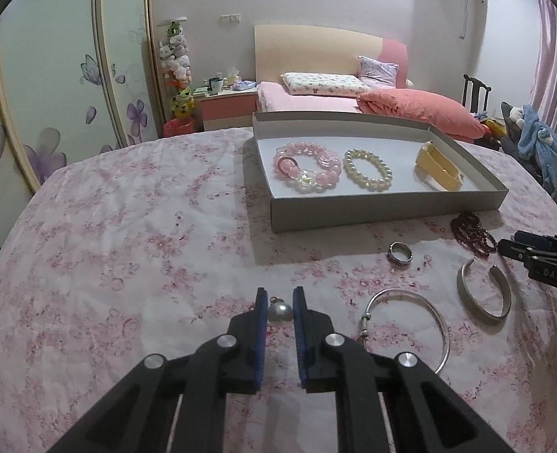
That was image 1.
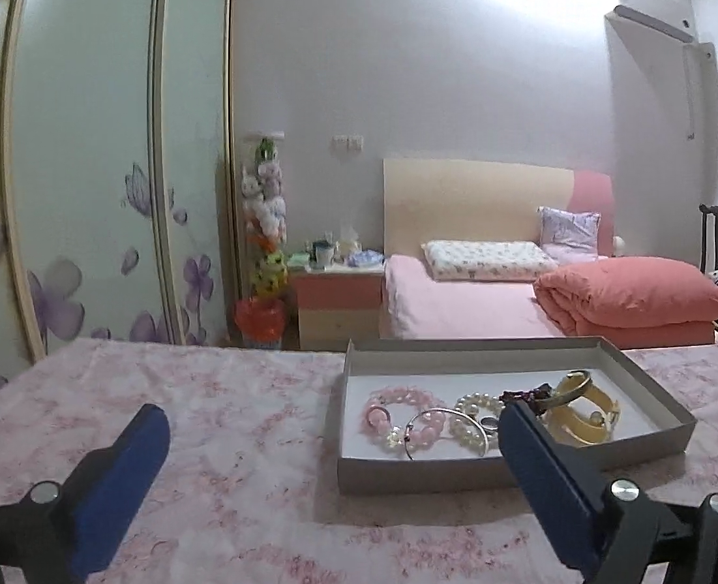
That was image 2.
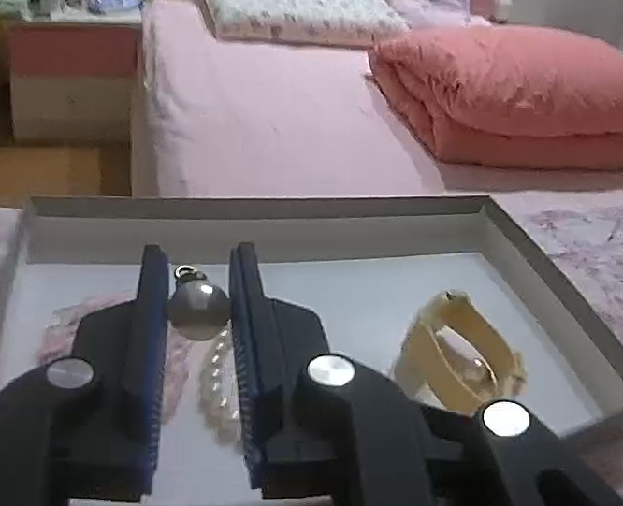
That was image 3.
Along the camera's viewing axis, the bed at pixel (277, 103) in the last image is 134.2 centimetres out.
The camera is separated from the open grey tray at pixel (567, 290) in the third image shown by 34.7 centimetres.
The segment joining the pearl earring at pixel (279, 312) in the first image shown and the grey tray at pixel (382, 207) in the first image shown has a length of 13.1 centimetres.
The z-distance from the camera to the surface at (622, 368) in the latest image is 29.8 centimetres.
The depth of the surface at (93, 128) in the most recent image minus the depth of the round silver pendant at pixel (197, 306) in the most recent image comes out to 173.1 centimetres.
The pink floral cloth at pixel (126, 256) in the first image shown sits 17.6 centimetres from the camera.
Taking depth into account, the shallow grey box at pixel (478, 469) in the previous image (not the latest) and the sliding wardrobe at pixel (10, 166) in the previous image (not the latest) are 100.1 centimetres apart.
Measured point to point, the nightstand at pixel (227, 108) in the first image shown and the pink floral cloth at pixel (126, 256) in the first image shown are 180.4 centimetres apart.
